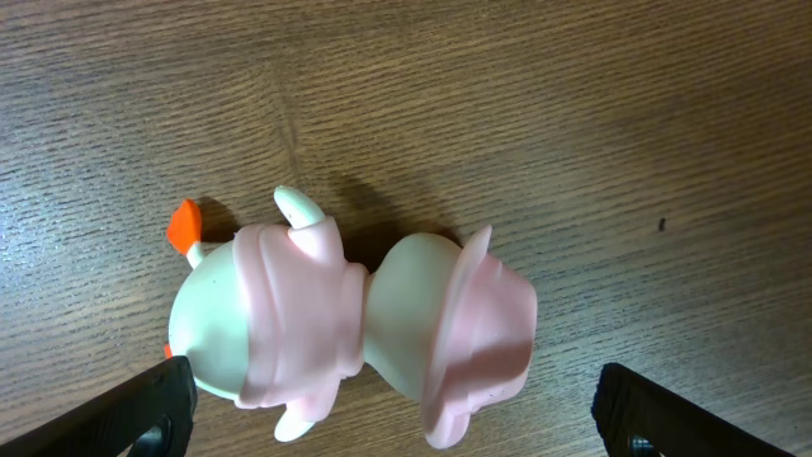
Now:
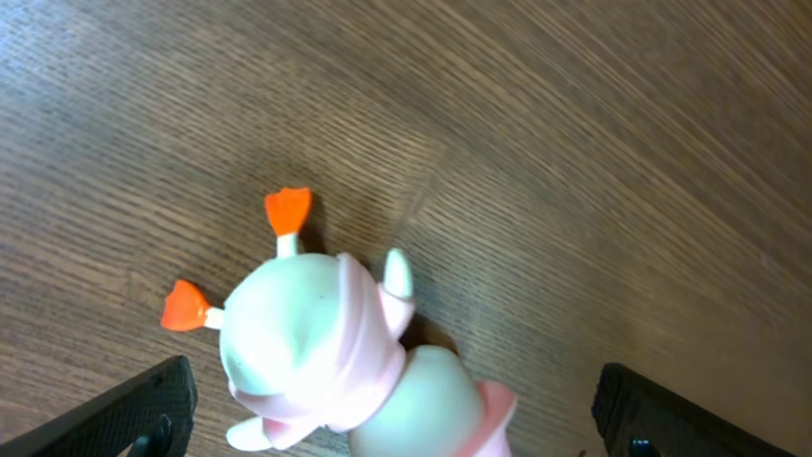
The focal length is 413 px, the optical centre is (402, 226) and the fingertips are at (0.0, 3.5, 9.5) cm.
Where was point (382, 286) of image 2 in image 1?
[291, 227]
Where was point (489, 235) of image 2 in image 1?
[381, 103]
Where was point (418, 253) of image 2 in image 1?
[329, 172]
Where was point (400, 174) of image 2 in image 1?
[254, 121]
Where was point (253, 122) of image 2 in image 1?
[105, 185]
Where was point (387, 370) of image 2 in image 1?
[344, 295]
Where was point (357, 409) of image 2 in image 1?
[342, 347]
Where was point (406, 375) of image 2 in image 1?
[372, 287]
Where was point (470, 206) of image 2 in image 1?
[340, 93]
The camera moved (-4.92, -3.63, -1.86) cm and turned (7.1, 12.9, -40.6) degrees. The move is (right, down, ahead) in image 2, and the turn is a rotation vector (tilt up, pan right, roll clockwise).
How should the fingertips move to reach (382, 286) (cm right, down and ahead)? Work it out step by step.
In image 1: (291, 227)
Lens distortion: small
With the camera's turn undone = (291, 227) rotated by (-7.1, -12.9, 40.6) degrees = (203, 164)
Disparity in x = 203 - 382 = -179 px
Pixels from centre = 203 - 402 = -199 px
Depth = (focal length * move right - pixels from centre * move ahead) / disparity = (413 * (-4.92) - (-199) * (-1.86)) / (-179) = (-2031.96 - 370.14) / (-179) = -2402.1 / (-179) = 13.4 cm
Right of the camera = (x - centre x) * depth / focal length = (382 - 402) * 13.4 / 413 = -0.6 cm
Down from the camera = (y - centre y) * depth / focal length = (286 - 226) * 13.4 / 413 = 1.9 cm
From the fingertips = (right, down, depth) - fingertips = (-0.6, 1.9, 13.4) - (0.0, 3.5, 9.5) = (-0.6, -1.6, 3.9) cm
Would the fingertips close on that exact spot? no
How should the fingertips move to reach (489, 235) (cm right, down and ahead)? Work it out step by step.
In image 1: (381, 103)
Lens distortion: small
With the camera's turn undone = (381, 103) rotated by (-7.1, -12.9, 40.6) degrees = (363, 136)
Disparity in x = 363 - 489 = -126 px
Pixels from centre = 363 - 402 = -39 px
Depth = (focal length * move right - pixels from centre * move ahead) / disparity = (413 * (-4.92) - (-39) * (-1.86)) / (-126) = (-2031.96 - 72.54) / (-126) = -2104.5 / (-126) = 16.7 cm
Right of the camera = (x - centre x) * depth / focal length = (489 - 402) * 16.7 / 413 = 3.5 cm
Down from the camera = (y - centre y) * depth / focal length = (235 - 226) * 16.7 / 413 = 0.4 cm
From the fingertips = (right, down, depth) - fingertips = (3.5, 0.4, 16.7) - (0.0, 3.5, 9.5) = (3.5, -3.1, 7.2) cm
Would the fingertips close on that exact spot? no
